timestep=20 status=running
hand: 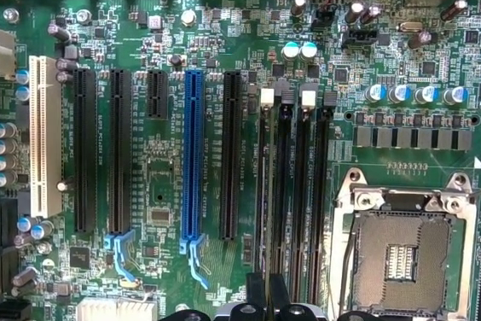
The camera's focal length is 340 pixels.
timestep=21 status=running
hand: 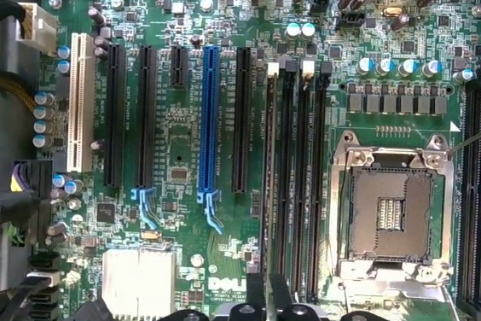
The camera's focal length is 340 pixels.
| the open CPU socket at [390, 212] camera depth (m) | 0.212 |
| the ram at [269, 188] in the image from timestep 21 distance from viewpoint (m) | 0.214 |
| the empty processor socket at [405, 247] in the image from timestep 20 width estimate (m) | 0.049 |
